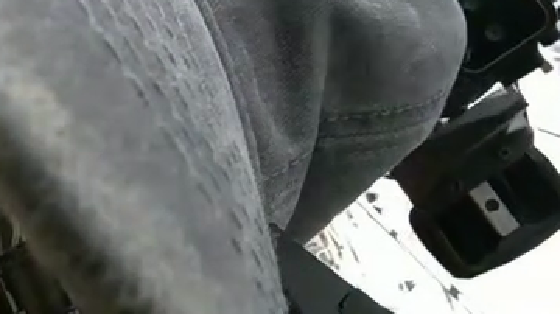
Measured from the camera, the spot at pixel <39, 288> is 422mm away.
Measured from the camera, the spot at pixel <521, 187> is 254mm away.
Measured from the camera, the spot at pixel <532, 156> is 253mm away.
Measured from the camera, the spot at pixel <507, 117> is 251mm away.
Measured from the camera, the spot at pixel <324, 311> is 69mm away.
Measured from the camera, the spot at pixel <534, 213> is 252mm away.
